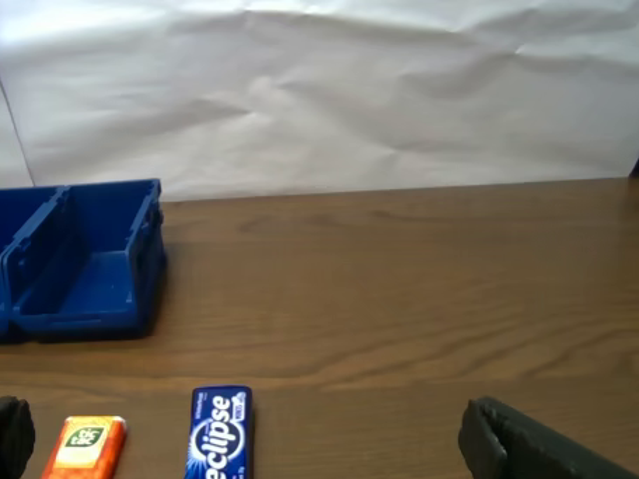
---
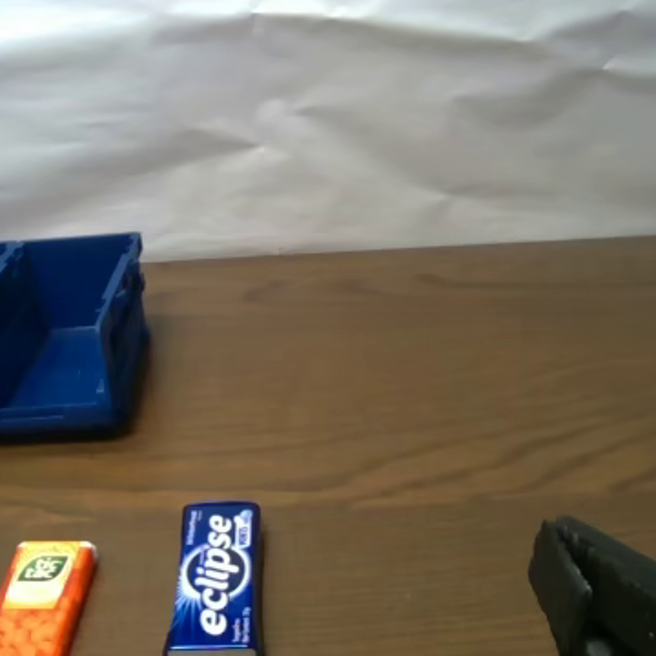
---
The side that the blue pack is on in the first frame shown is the left.
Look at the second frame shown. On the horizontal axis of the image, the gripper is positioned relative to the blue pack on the right.
